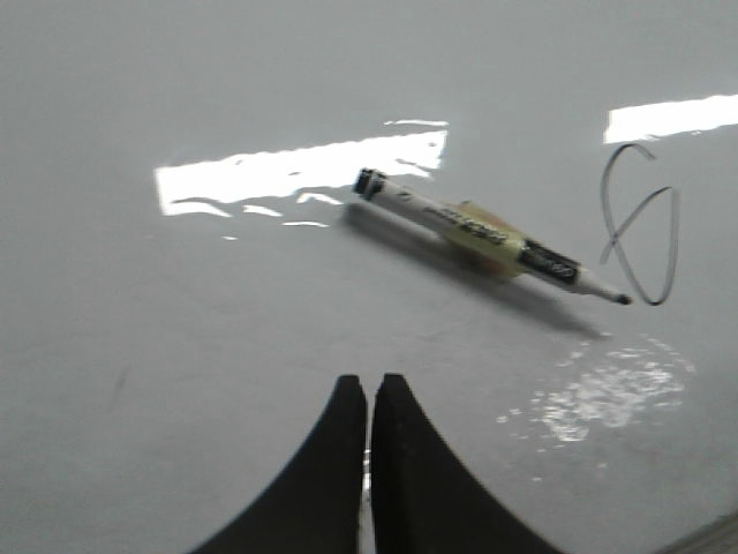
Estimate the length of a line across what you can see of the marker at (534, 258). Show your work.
Actual size ~ 13.9 cm
Edge pixels: (358, 179), (631, 302)
Apparent size = sqrt((631 - 358)**2 + (302 - 179)**2) = 299 px
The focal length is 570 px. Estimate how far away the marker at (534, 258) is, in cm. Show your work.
Distance = focal length * actual size / apparent size = 570 * 13.9 / 299 = 26.5 cm
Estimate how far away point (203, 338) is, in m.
0.231
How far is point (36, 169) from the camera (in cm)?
23.9
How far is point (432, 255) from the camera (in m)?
0.274
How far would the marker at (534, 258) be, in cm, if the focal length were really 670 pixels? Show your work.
Distance = focal length * actual size / apparent size = 670 * 13.9 / 299 = 31.1 cm
